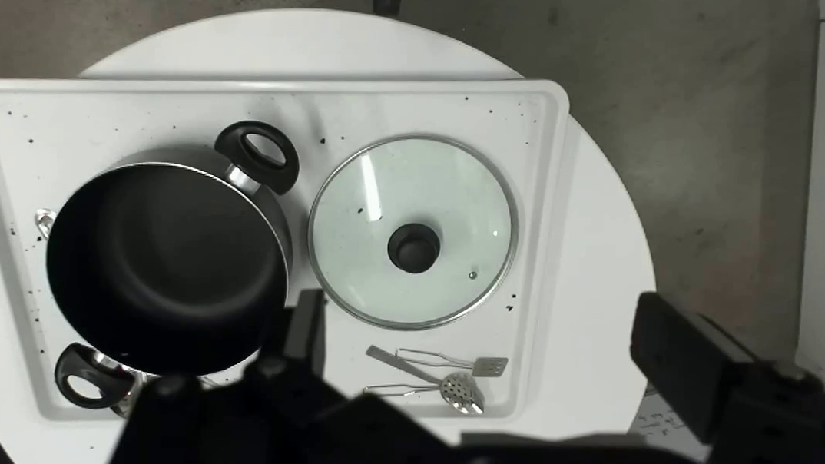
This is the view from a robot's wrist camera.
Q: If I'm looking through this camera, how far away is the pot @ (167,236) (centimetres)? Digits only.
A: 68.1
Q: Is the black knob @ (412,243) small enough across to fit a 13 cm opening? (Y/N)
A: Y
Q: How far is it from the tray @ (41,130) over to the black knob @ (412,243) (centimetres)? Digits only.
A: 43.0
